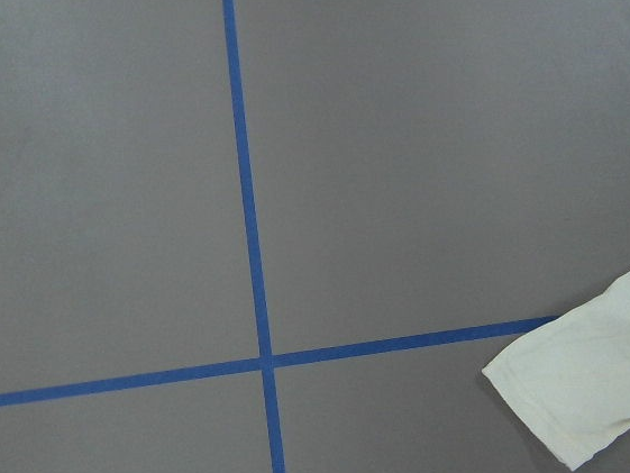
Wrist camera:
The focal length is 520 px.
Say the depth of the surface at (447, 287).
42.3 centimetres
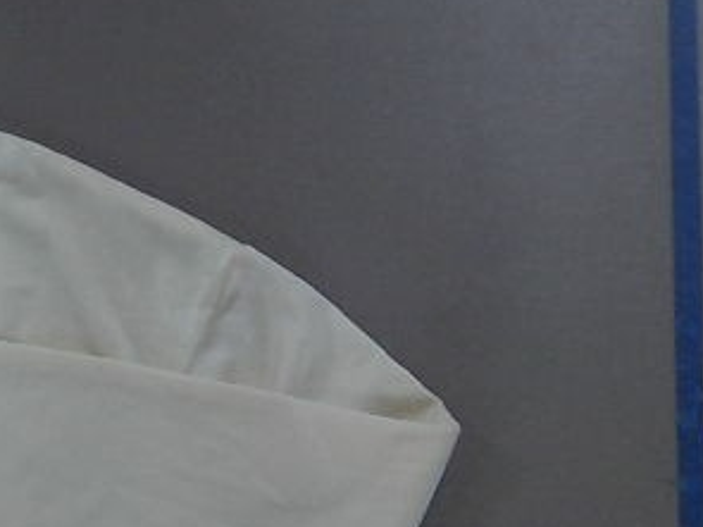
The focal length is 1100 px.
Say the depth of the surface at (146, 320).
38.4 centimetres
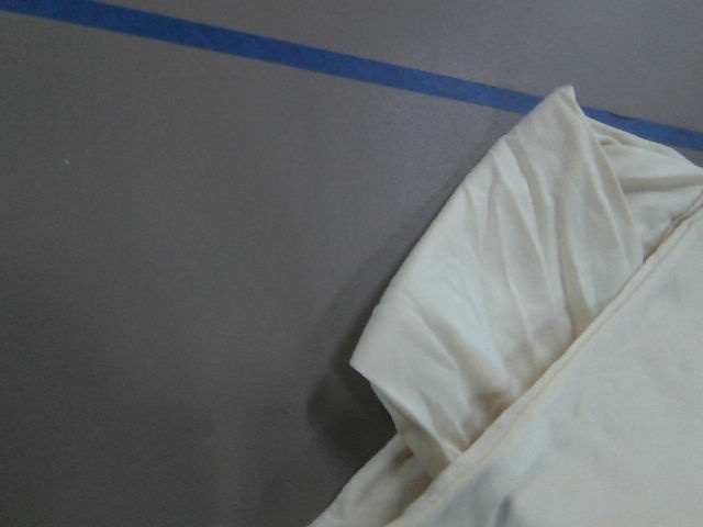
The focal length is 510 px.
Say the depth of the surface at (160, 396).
15.1 centimetres
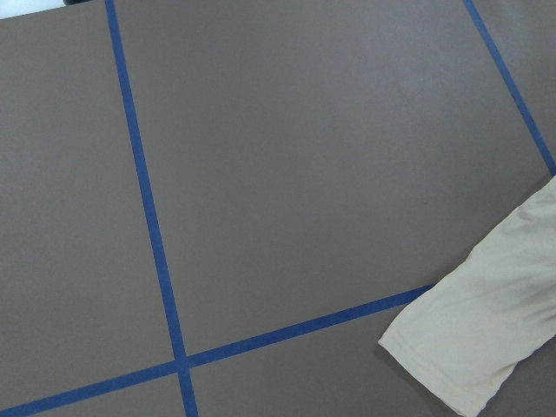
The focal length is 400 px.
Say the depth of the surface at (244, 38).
44.2 centimetres
